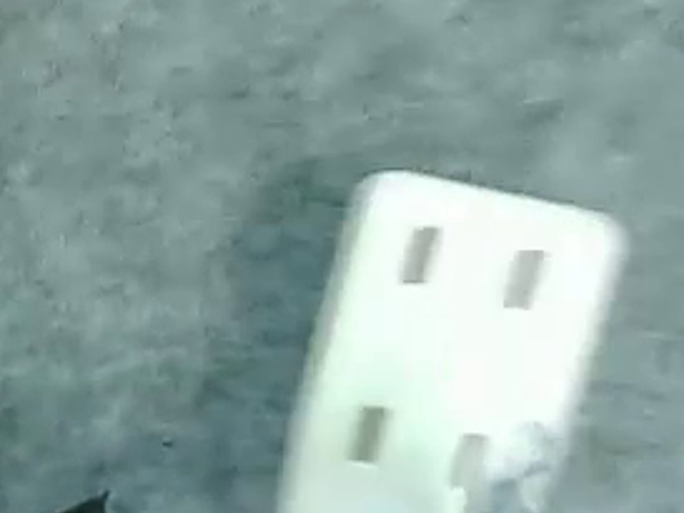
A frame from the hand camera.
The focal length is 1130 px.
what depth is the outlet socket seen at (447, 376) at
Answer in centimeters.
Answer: 14.2
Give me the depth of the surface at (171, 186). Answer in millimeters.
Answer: 159
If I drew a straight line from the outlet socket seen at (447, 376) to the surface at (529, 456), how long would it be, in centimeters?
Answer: 1.4
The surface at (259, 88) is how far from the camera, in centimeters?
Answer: 15.9
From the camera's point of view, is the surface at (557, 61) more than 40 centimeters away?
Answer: No.
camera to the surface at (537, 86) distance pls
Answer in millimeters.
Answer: 157
